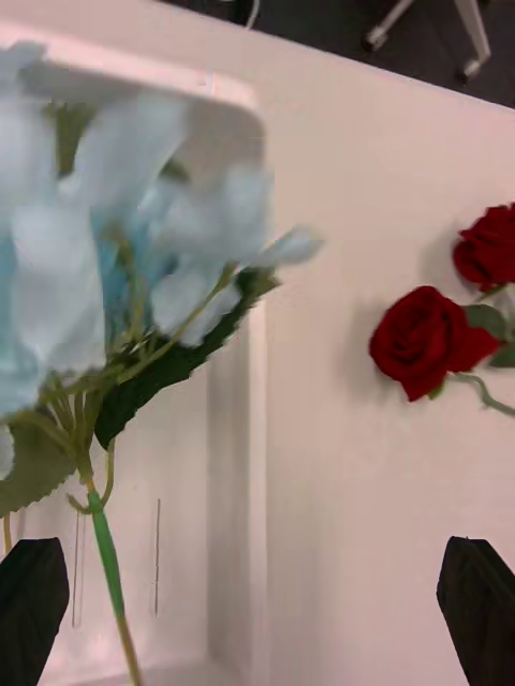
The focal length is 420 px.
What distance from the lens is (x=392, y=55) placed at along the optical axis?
1405mm

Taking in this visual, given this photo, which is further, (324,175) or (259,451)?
(324,175)

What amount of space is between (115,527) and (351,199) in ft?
1.08

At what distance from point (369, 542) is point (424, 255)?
10.47 inches

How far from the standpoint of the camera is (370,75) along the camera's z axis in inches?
16.27

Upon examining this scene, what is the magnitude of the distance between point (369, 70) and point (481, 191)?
0.17 meters

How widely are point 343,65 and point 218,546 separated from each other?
441 mm

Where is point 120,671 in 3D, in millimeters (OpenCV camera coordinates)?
(-86, 210, 266)

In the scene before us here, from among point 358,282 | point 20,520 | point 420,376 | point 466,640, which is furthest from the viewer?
point 358,282

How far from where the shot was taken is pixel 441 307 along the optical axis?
0.33 m

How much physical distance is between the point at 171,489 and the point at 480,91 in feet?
6.04

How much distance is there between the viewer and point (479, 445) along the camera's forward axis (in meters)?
0.40

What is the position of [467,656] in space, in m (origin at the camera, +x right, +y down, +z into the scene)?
(0.045, 0.067, 0.089)

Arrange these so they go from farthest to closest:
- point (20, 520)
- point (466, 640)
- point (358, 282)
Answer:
point (358, 282) > point (20, 520) > point (466, 640)

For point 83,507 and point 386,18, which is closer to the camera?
point 83,507

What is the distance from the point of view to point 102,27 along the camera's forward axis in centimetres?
32.9

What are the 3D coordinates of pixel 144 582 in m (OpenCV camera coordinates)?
(-0.073, 0.159, 0.276)

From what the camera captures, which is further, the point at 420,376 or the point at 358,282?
the point at 358,282

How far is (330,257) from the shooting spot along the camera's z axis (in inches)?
14.57

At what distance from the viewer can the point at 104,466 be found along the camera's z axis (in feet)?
0.91

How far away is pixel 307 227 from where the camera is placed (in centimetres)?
36.6

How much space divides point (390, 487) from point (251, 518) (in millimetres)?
144

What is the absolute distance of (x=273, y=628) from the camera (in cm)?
31.1
